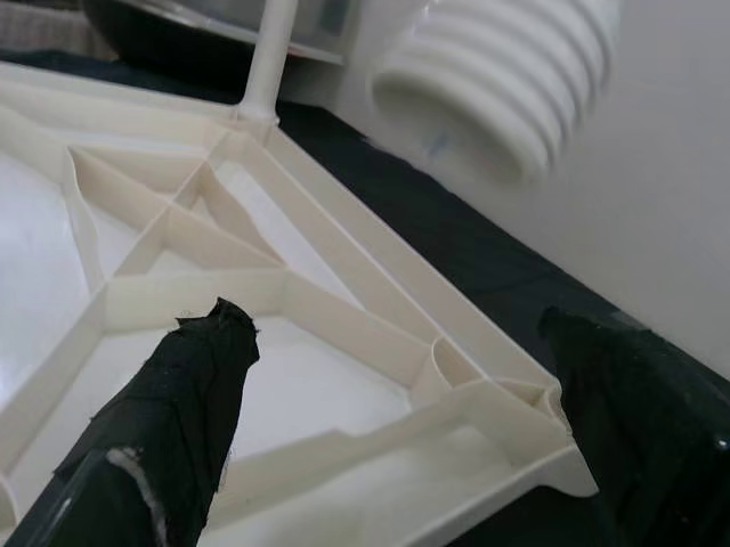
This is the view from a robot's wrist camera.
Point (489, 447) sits 23 cm from the camera.
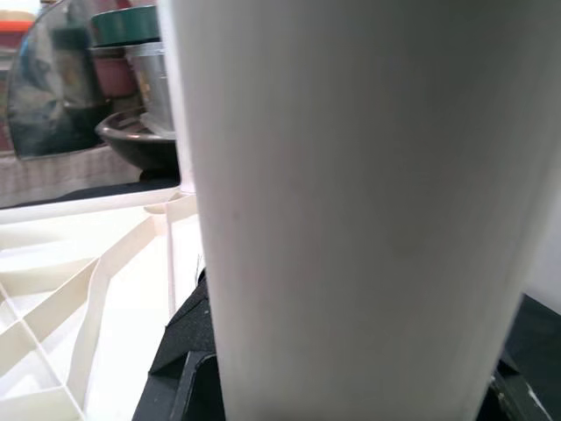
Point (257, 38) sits 4 cm from the camera.
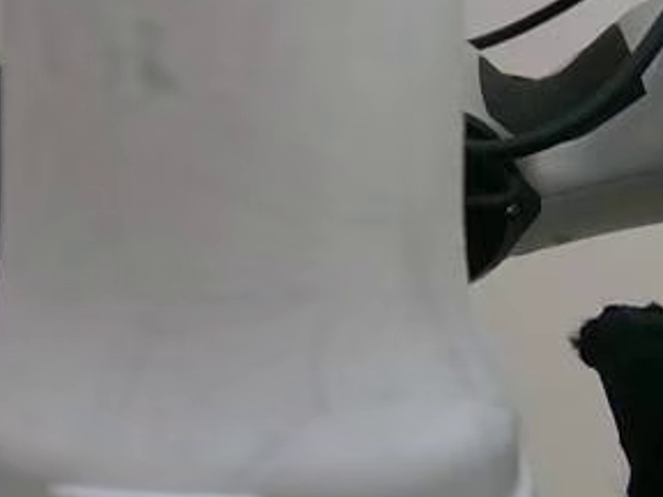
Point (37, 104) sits 6 cm from the camera.
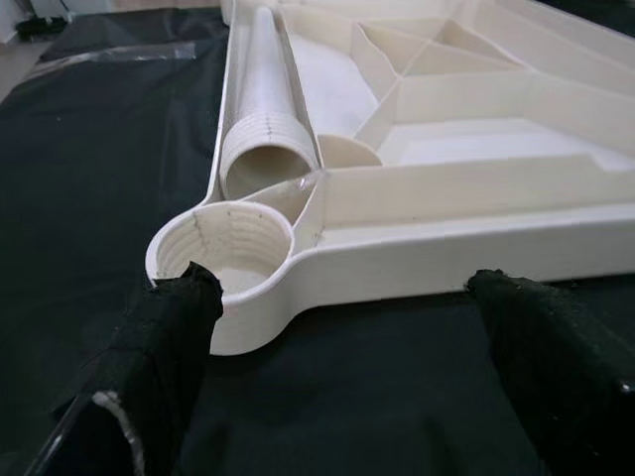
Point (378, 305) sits 18 cm from the camera.
